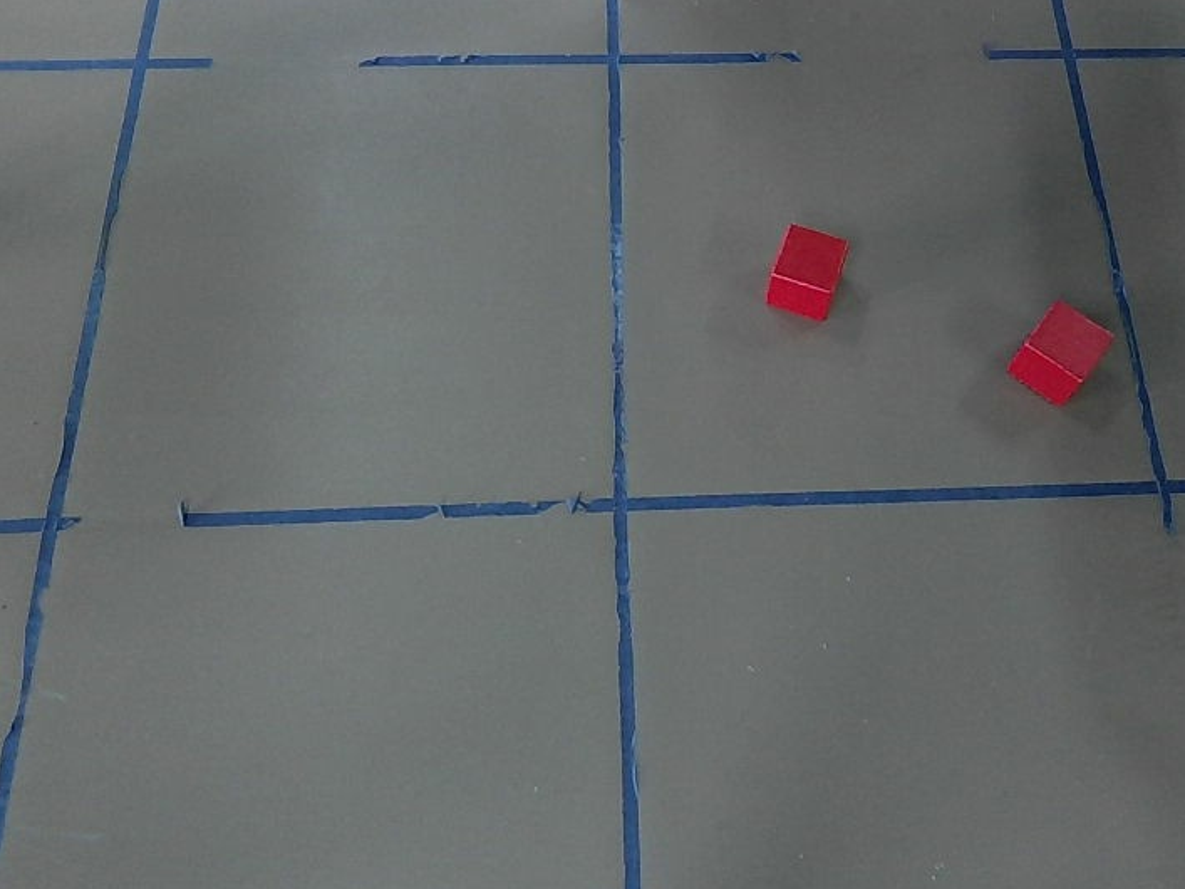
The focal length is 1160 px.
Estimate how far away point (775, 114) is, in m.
0.982
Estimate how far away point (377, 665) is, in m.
0.783
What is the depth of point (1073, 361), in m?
0.841
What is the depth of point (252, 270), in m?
0.900
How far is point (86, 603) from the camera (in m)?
0.788
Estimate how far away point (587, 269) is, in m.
0.912
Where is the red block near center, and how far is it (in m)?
(807, 274), 0.863 m
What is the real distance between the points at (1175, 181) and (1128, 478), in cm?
27.8
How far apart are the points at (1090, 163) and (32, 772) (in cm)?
90.4
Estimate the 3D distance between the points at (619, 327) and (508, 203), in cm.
14.3
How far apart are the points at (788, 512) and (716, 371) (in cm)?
12.3
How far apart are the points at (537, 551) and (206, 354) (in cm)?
29.5
